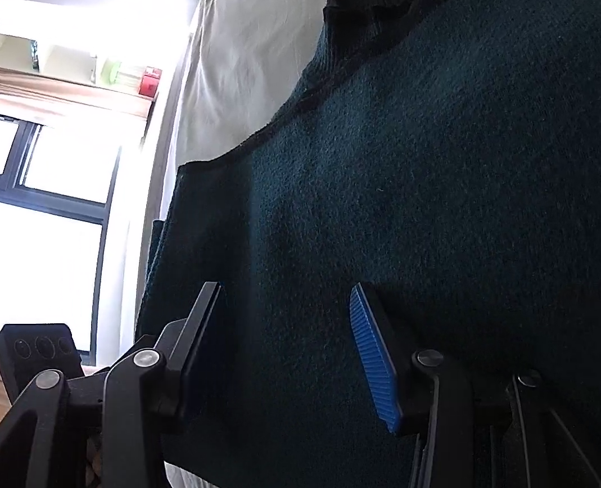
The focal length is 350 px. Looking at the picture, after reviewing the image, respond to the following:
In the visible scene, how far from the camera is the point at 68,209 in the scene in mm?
2049

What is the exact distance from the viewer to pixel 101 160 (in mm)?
2231

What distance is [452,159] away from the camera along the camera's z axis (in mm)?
103

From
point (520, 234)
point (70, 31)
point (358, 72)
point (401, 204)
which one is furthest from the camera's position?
point (70, 31)

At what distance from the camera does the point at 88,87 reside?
201.3 cm

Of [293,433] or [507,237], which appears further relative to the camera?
[293,433]

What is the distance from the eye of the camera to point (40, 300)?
72.16 inches

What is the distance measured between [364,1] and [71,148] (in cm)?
267.2

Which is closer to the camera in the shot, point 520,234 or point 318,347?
point 520,234

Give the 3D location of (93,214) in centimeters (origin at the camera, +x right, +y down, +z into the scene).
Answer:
(-146.8, -17.6, 215.1)

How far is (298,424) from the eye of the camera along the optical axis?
146 mm

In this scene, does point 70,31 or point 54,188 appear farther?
point 54,188

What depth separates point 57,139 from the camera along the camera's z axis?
2.040 metres

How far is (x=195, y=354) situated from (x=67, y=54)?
264.4 cm

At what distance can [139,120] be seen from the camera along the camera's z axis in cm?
228.3

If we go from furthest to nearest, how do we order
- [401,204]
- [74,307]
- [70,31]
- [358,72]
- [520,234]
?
[74,307] > [70,31] > [358,72] > [401,204] > [520,234]

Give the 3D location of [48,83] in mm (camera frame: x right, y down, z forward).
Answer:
(-1855, -1119, 1843)

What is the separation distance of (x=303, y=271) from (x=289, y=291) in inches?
0.52

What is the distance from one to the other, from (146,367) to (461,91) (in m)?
0.125

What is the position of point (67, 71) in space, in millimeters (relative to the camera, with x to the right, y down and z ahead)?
(-1735, -1231, 1908)

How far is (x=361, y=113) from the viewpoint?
0.146 m

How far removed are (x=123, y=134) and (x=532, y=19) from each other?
8.929ft

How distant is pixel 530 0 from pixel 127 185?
8.137 ft
